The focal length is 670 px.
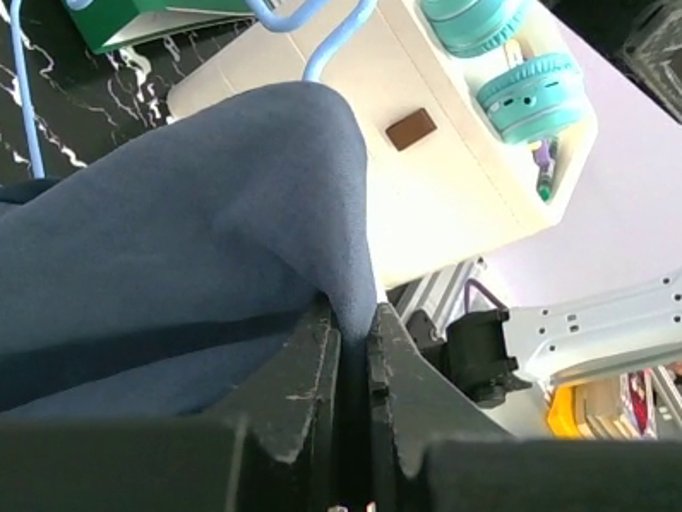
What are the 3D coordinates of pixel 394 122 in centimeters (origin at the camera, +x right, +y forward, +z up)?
(4.3, 52.7, 10.7)

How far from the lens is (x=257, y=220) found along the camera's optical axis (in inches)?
5.71

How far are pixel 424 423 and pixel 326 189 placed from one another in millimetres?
69

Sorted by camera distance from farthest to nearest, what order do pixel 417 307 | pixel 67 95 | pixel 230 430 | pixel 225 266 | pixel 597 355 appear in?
1. pixel 417 307
2. pixel 597 355
3. pixel 67 95
4. pixel 225 266
5. pixel 230 430

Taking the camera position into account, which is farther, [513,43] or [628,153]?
[628,153]

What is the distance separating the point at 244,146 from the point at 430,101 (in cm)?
38.2

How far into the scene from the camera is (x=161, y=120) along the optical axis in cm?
60.3

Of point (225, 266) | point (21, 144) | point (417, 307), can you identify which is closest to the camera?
point (225, 266)

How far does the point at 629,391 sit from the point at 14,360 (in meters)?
1.045

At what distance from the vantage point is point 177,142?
0.162 m

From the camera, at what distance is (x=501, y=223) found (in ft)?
1.810

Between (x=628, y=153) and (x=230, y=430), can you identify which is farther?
(x=628, y=153)

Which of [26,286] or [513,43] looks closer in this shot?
[26,286]

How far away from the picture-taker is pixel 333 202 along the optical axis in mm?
134

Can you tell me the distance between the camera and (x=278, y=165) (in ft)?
0.469

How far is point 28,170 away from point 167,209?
38.0 centimetres

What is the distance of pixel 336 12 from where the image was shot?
1.621ft

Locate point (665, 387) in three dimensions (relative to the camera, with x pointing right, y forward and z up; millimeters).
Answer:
(689, 1399, -279)

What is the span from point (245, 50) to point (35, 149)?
0.599ft

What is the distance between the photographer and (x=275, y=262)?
14.5 centimetres

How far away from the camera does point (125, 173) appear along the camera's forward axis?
0.556 feet

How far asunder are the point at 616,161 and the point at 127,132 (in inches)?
23.46

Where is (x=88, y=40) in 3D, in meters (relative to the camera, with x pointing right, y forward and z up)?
(-0.213, 0.559, 0.182)
